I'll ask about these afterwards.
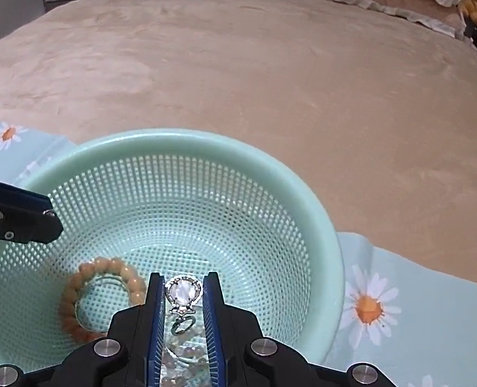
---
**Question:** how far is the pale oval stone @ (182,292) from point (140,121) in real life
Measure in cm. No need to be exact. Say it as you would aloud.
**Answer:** twenty-eight centimetres

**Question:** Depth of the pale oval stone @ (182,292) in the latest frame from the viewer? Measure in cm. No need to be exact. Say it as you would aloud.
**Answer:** thirteen centimetres

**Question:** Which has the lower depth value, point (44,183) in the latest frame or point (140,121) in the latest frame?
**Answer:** point (44,183) in the latest frame

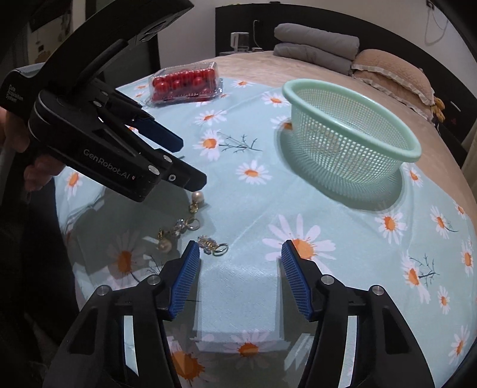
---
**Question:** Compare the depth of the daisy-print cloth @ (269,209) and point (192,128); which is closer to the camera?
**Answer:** the daisy-print cloth @ (269,209)

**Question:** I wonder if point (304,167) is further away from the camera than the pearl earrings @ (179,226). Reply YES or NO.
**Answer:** YES

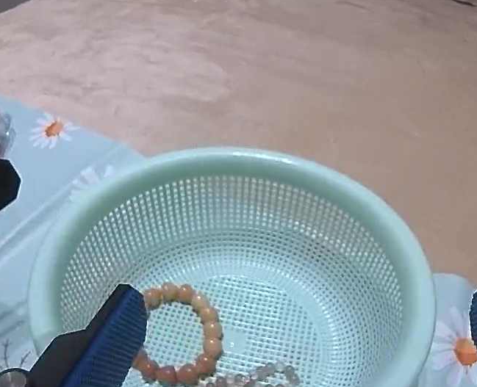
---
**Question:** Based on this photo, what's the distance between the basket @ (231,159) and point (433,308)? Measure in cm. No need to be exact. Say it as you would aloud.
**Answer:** sixteen centimetres

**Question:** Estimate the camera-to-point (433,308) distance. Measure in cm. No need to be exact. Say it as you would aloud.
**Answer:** twenty-one centimetres

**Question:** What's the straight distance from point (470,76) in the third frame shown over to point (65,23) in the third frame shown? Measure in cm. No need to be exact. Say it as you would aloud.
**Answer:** seventy-two centimetres

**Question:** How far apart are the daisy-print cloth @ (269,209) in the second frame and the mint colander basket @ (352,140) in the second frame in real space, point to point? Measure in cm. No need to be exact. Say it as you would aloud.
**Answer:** ten centimetres

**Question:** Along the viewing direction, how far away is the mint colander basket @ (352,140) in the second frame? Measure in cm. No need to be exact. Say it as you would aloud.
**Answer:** thirteen centimetres

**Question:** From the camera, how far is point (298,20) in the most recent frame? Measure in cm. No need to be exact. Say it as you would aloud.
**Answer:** seventy-seven centimetres

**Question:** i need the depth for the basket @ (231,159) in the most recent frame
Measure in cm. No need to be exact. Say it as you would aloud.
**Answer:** thirty centimetres

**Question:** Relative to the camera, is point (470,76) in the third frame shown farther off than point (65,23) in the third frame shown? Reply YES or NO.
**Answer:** NO

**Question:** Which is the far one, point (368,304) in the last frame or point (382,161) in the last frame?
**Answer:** point (382,161) in the last frame

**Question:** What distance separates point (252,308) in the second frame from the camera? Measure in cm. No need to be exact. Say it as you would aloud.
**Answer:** eleven centimetres

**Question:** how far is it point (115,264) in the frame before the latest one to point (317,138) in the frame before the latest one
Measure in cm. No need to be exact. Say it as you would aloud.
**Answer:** twenty-four centimetres

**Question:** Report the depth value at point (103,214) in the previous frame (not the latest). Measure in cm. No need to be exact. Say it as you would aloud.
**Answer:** seventeen centimetres

